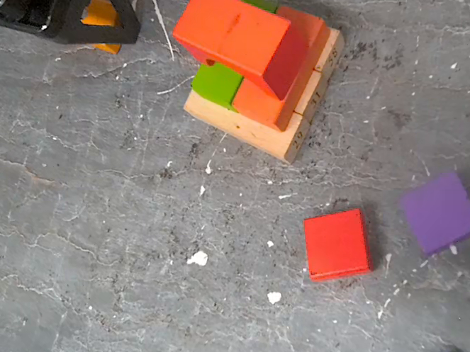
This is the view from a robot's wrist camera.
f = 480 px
<question>After the red cube at column 334, row 245 and the purple cube at column 442, row 211 trade places, the red cube at column 334, row 245 ends up on which side of where it started in the image, left or right?</question>
<answer>right</answer>
<question>Poking the red cube at column 334, row 245 so it drifts toward the purple cube at column 442, row 211: left or right side, as the camera sees it?</question>
<answer>left</answer>
